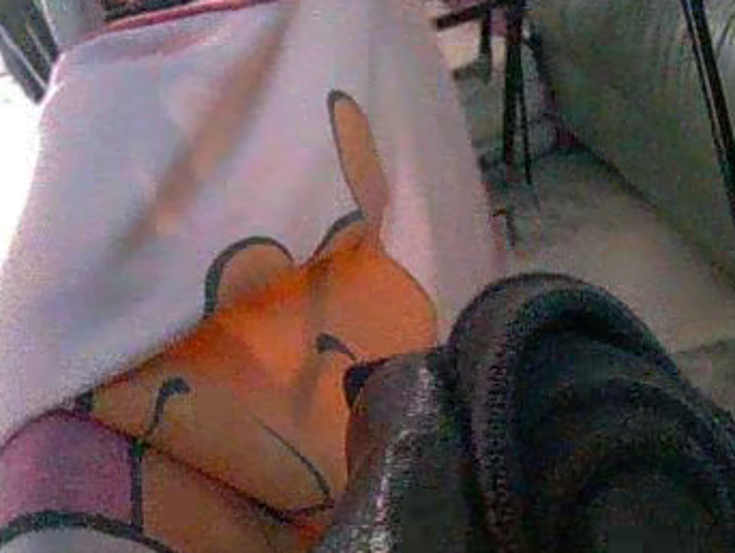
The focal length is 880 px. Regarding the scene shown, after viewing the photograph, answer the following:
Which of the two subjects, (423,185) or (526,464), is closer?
(526,464)

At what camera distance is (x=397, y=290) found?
0.20 m

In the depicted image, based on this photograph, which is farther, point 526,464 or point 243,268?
point 243,268

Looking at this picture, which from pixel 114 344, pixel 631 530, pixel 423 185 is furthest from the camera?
pixel 423 185

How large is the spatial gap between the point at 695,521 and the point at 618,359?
0.02 meters

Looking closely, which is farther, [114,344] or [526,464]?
[114,344]

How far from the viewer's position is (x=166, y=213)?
15.0cm

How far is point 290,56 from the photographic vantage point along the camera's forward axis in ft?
0.65

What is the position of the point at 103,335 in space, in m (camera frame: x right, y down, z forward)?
(-0.038, 0.009, 0.130)

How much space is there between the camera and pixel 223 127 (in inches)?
6.70

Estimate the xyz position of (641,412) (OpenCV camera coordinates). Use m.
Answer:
(0.021, 0.010, 0.064)

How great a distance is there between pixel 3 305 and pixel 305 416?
0.05m

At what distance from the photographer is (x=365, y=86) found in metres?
0.22

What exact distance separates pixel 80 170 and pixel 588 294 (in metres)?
0.10

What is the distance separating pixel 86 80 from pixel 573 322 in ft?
0.35

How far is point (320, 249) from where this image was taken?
0.18 meters

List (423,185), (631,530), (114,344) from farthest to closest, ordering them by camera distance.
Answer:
(423,185) → (114,344) → (631,530)

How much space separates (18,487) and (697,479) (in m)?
0.09

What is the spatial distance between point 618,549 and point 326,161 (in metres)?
0.15

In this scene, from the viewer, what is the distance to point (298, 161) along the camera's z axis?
0.19 meters

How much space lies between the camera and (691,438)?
64 millimetres

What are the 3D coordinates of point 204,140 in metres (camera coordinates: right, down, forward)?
(-0.029, -0.024, 0.164)

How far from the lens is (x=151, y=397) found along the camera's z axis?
0.433 ft
